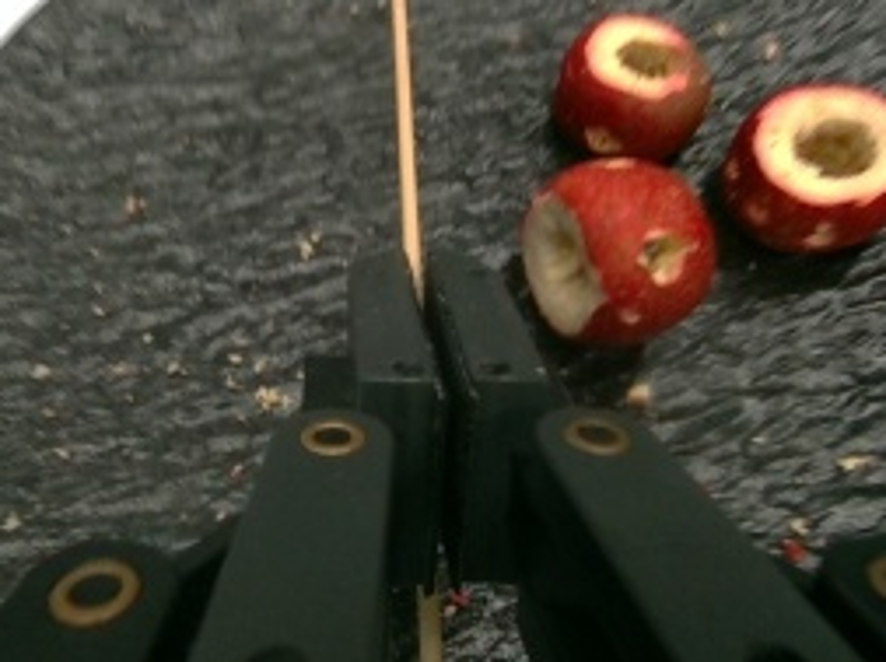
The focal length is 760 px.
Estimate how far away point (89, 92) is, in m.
0.150
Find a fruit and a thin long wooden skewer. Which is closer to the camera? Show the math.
Fruit: pixel (618, 229), depth ≈ 11.2 cm
Thin long wooden skewer: pixel (432, 625), depth ≈ 8.9 cm
Compare the depths: 8.9 < 11.2
Closer to the camera: thin long wooden skewer
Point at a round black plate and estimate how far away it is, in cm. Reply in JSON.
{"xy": [159, 190], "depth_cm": 14.4}
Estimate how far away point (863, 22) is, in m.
0.157
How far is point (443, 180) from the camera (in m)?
0.151
